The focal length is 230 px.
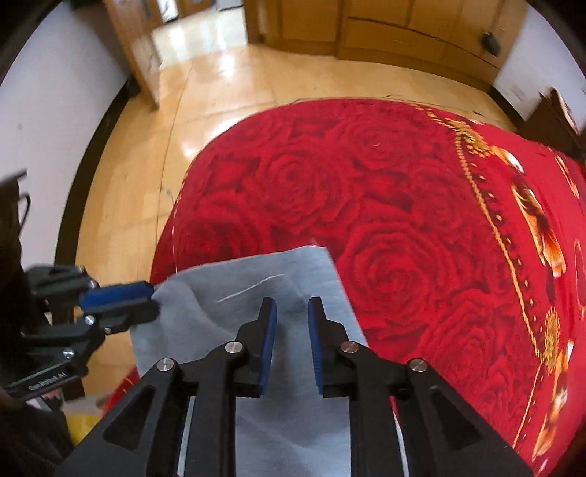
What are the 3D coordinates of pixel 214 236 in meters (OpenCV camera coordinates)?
(-0.054, -0.007, 0.150)

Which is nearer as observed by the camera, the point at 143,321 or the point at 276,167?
the point at 143,321

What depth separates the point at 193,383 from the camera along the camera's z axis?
0.063m

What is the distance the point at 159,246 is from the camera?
16.7cm

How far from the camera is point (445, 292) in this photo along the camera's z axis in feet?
0.428

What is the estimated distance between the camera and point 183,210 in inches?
6.39

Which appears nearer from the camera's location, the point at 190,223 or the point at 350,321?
the point at 350,321

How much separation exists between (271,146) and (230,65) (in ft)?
4.730

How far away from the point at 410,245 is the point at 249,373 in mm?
131

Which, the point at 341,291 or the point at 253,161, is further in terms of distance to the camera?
the point at 253,161

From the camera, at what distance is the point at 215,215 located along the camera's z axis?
0.509 ft

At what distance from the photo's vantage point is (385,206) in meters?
0.156

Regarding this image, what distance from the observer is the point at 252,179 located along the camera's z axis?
0.544ft

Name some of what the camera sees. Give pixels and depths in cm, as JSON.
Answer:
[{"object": "red rose bedspread", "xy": [403, 205], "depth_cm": 15.6}]

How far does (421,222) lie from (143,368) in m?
0.225

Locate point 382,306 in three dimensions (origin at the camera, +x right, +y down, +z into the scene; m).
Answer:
(0.055, 0.037, 0.130)

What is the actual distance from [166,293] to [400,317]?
15.2 centimetres

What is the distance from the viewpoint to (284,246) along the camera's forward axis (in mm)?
146
